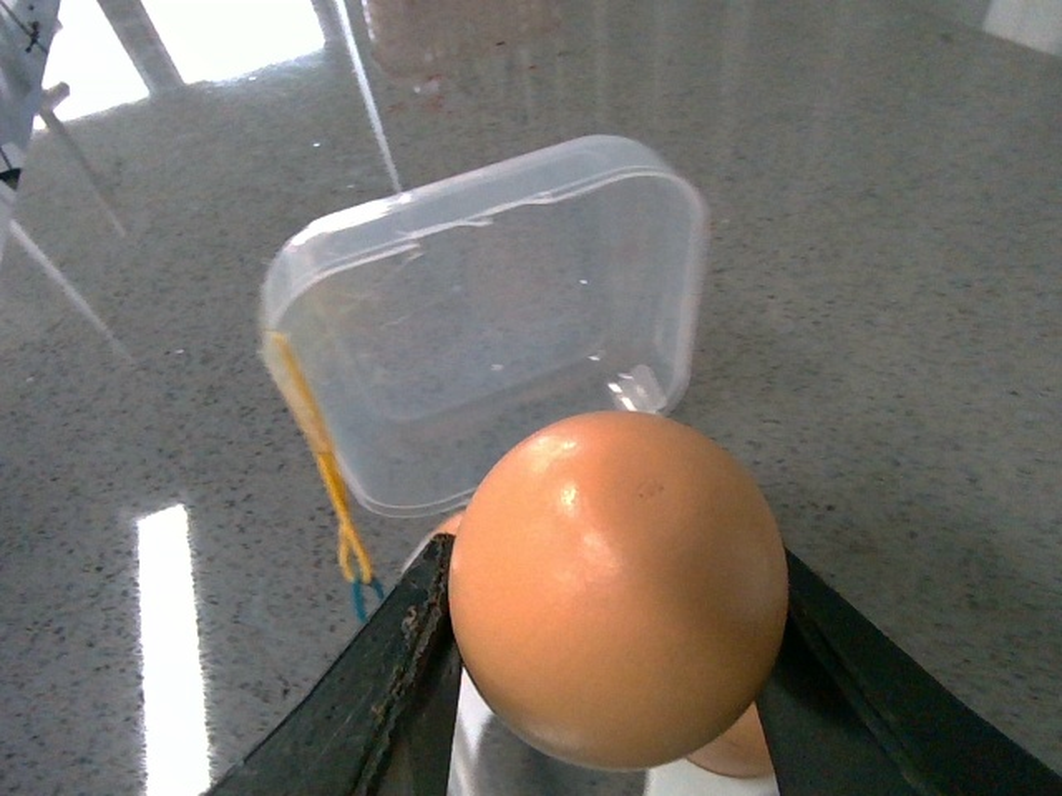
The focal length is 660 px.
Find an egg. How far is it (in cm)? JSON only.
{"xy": [621, 584], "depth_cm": 6.8}
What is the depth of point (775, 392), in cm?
26.4
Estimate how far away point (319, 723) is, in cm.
6.3
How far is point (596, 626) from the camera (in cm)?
6.8
